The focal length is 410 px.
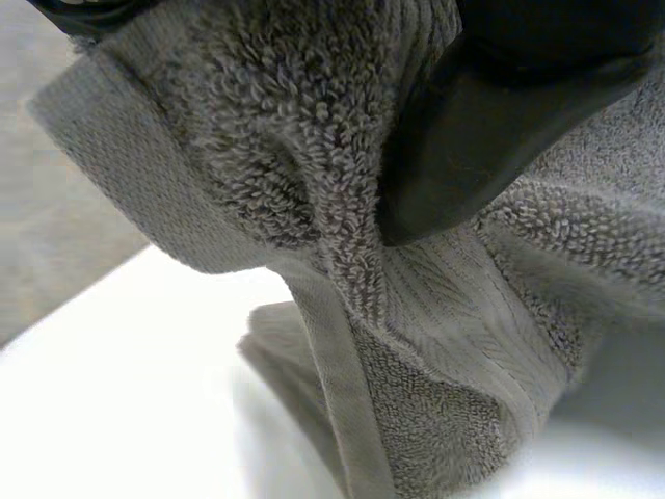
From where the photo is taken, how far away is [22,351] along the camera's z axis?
533mm

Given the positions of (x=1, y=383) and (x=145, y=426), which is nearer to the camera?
(x=145, y=426)

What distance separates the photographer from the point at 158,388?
0.350 metres

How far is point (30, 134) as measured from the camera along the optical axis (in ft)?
1.722

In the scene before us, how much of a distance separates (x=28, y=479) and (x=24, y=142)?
410mm

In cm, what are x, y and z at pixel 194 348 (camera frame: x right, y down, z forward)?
(-12.7, 8.8, 37.2)

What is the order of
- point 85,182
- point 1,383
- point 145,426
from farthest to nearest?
point 85,182, point 1,383, point 145,426

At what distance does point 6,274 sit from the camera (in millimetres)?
556

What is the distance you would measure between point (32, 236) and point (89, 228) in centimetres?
7.0

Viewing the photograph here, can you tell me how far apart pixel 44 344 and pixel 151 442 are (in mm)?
322

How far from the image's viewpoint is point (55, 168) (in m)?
0.549

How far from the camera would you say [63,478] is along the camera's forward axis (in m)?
0.313

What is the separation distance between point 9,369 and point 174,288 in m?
0.241

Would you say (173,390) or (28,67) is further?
(28,67)

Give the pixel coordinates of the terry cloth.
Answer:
(290, 156)

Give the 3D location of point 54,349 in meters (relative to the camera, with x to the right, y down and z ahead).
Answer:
(-0.343, 0.119, 0.497)

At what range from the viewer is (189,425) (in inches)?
11.83

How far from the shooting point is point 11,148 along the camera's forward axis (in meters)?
0.519
